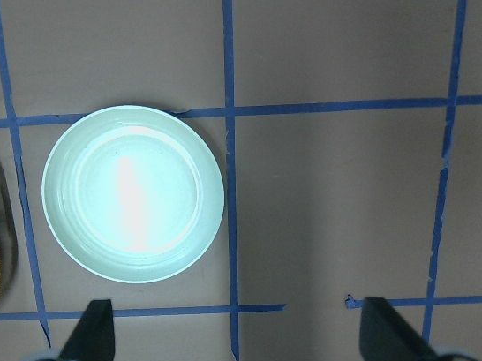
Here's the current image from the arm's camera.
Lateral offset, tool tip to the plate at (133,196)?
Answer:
Left 4.0 inches
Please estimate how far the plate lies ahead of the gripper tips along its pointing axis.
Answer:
12.2 inches
